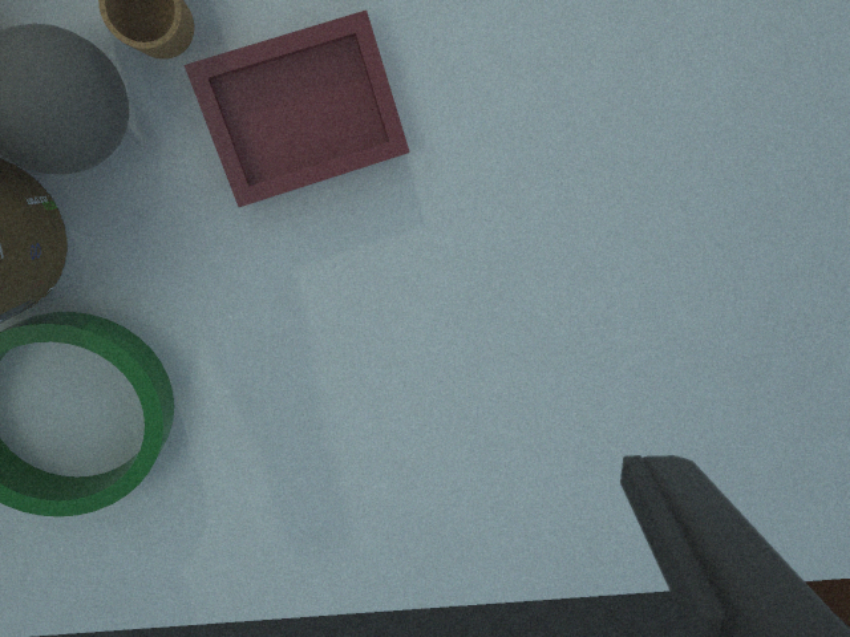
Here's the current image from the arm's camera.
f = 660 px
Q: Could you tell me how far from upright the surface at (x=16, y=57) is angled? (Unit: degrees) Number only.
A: 63
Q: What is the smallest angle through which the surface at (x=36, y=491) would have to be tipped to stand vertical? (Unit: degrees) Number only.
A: 2
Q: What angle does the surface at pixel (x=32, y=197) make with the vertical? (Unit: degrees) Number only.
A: 0
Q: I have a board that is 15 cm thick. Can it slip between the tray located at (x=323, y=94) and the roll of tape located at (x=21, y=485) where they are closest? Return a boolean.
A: false
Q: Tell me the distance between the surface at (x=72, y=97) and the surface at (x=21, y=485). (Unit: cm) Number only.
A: 18
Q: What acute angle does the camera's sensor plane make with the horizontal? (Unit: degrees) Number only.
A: 16
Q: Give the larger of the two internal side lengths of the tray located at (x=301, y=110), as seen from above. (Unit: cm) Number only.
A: 7
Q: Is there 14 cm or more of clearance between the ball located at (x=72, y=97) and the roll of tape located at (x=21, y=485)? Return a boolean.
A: false
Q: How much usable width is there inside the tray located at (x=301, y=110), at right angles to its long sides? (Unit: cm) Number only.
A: 5
